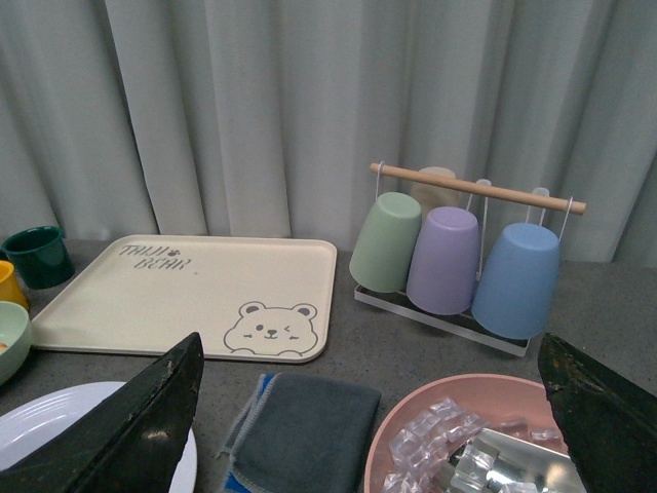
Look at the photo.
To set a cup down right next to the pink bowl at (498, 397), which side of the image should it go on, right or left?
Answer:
right
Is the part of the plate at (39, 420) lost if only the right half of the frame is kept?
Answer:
yes
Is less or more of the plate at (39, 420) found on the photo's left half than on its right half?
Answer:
more
